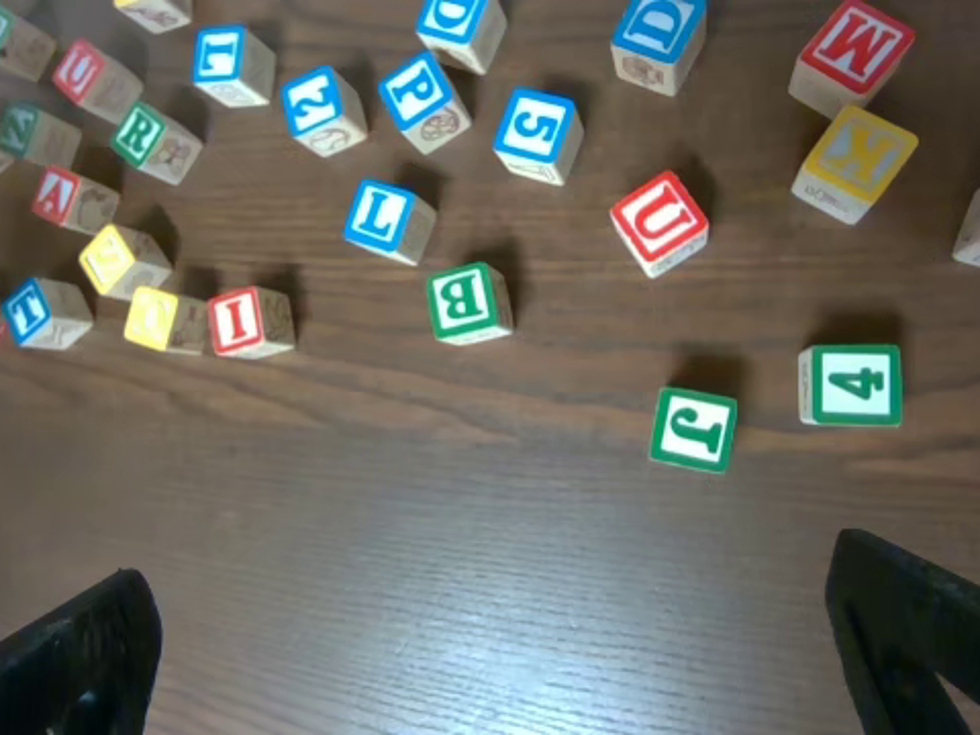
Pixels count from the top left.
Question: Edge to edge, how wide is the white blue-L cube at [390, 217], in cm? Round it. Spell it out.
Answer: Four centimetres

